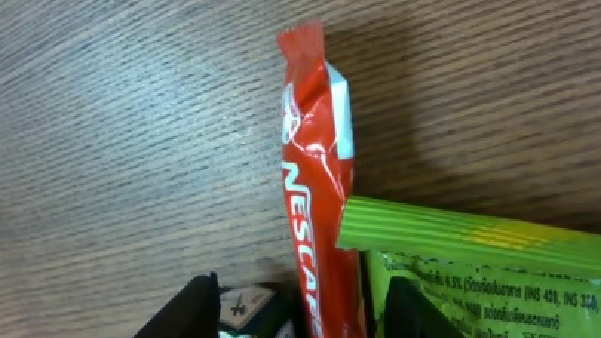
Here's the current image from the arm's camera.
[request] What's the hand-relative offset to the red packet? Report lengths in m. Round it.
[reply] 0.00 m right / 0.03 m up / 0.02 m forward
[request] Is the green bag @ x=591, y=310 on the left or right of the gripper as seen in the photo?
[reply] right
